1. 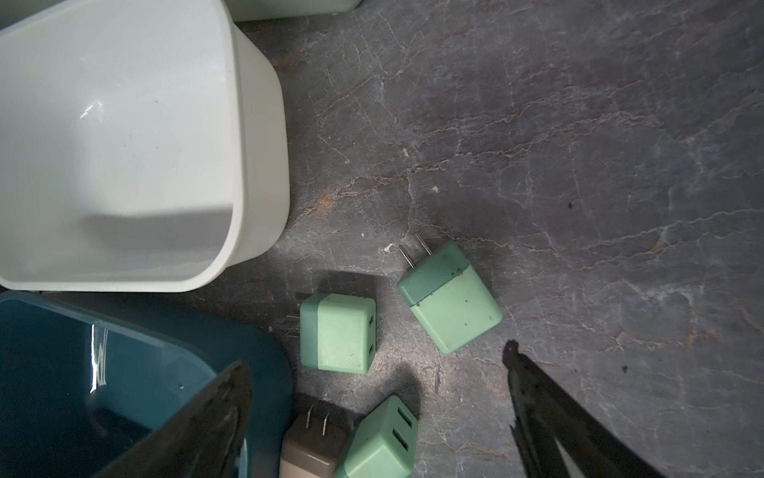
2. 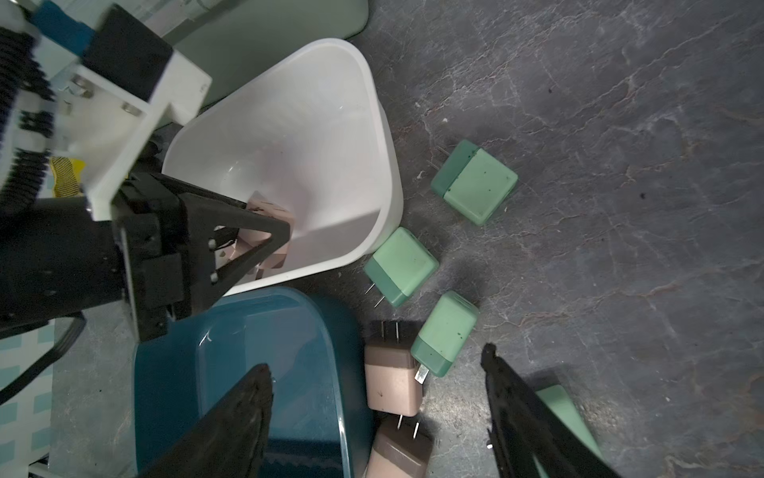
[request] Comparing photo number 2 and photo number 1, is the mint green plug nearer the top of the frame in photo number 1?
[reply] no
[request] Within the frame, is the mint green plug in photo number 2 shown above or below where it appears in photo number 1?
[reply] above
